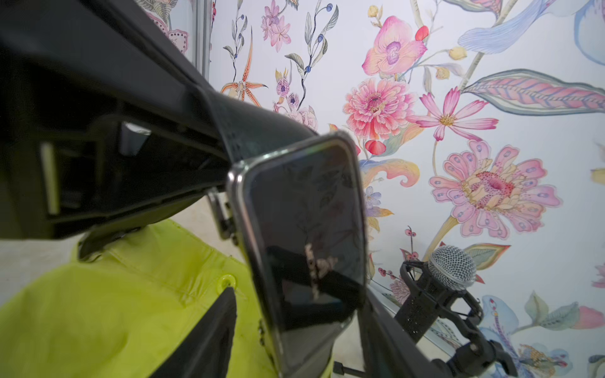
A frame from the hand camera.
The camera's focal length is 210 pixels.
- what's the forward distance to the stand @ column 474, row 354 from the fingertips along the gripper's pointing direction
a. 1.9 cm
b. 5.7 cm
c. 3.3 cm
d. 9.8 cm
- b
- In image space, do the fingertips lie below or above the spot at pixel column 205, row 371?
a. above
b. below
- a
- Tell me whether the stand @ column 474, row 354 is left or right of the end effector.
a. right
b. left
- a
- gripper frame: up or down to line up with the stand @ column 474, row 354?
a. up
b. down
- b
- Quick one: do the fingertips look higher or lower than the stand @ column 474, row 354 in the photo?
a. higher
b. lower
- a
